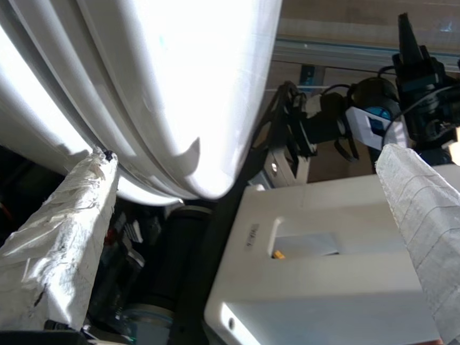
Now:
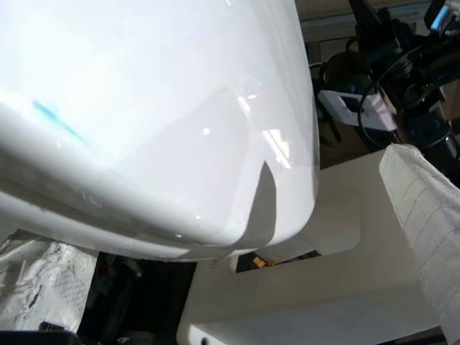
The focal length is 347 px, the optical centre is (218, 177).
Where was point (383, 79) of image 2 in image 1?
[411, 110]
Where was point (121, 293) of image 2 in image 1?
[116, 268]
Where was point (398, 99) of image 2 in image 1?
[416, 131]
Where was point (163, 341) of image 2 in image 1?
[187, 314]
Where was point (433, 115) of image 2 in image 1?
[443, 152]
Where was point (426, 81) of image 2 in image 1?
[447, 119]
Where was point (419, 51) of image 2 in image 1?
[447, 91]
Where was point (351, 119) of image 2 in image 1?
[371, 141]
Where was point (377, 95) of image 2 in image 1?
[400, 123]
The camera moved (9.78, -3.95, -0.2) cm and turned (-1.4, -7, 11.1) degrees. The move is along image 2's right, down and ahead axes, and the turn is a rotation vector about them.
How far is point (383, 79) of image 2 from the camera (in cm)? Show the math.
In image 1: (411, 110)
Lens distortion: small
With the camera's turn undone = (411, 110) rotated by (1.4, 7, -11.1) degrees = (453, 52)
Disparity in x = 453 - 383 = 70 px
Pixels from centre = 453 - 218 = 235 px
Depth = (focal length * move right - pixels from centre * move ahead) / disparity = (347 * 9.78 - 235 * (-0.2)) / 70 = (3393.66 - (-47)) / 70 = 3440.66 / 70 = 49.2 cm
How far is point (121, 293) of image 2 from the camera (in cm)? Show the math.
In image 1: (116, 268)
Lens distortion: small
With the camera's turn undone = (116, 268) rotated by (1.4, 7, -11.1) degrees = (179, 270)
Disparity in x = 179 - 121 = 58 px
Pixels from centre = 179 - 218 = -39 px
Depth = (focal length * move right - pixels from centre * move ahead) / disparity = (347 * 9.78 - (-39) * (-0.2)) / 58 = (3393.66 - 7.8) / 58 = 3385.86 / 58 = 58.4 cm
